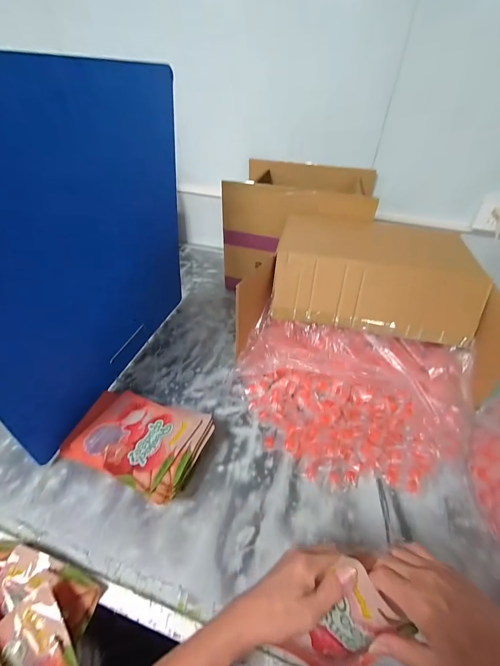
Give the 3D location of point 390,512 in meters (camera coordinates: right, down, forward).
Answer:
(0.258, 0.329, 0.540)

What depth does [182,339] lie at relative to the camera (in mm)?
870

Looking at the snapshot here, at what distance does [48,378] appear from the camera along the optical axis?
0.525 metres

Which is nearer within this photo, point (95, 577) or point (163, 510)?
point (95, 577)

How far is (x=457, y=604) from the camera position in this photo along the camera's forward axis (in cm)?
23.7

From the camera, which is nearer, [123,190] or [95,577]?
[95,577]

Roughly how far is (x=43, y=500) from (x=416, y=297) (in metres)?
0.848

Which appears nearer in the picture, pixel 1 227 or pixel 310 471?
pixel 1 227

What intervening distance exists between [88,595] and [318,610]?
357 mm

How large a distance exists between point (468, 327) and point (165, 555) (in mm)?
733

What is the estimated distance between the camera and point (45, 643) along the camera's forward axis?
38.2cm

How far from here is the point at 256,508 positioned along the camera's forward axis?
0.534m

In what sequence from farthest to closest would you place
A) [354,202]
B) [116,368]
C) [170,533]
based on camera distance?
[354,202] > [116,368] > [170,533]

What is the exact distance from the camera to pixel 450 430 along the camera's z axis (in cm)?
63.0

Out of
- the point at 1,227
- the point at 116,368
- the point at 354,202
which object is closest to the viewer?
the point at 1,227

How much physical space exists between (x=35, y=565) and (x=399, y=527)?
0.598 m

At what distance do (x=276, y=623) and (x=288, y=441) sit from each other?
33.2 centimetres

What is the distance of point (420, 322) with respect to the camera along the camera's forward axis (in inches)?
26.07

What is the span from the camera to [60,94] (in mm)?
490

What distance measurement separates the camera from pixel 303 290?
676 millimetres

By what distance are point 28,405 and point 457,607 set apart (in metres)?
0.604

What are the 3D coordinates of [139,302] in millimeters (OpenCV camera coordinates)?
(-283, -79, 757)

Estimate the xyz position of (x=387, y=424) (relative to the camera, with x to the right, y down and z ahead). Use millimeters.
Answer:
(303, 202, 648)
